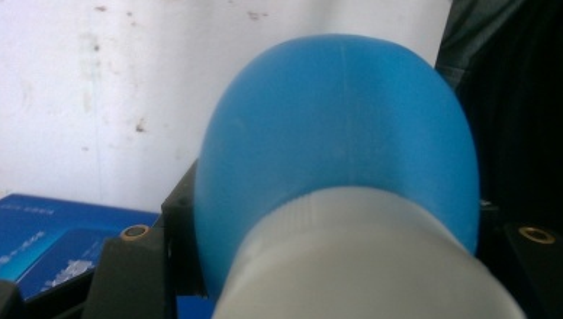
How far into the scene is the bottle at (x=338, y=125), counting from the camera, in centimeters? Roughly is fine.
8 cm

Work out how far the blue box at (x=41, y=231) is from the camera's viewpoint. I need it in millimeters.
263 mm

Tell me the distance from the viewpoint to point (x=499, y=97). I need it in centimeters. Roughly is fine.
34 cm

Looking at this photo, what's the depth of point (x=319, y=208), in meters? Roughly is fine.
0.07 m

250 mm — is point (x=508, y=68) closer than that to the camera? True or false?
False

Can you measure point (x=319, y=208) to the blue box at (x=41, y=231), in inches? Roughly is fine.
11 in

